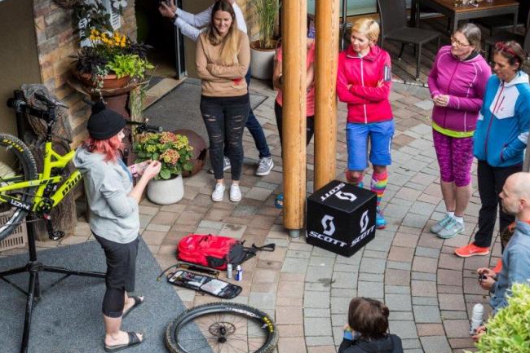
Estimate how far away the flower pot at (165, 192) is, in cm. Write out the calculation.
Endpoints: (146, 190), (184, 190)
Actual size ≈ 32.4 cm
Size in the image = 184 - 146 = 38 px
Focal length ≈ 950 px
Depth = focal length · actual size / size in the image = 950 · 32.4 / 38 = 810.0 cm
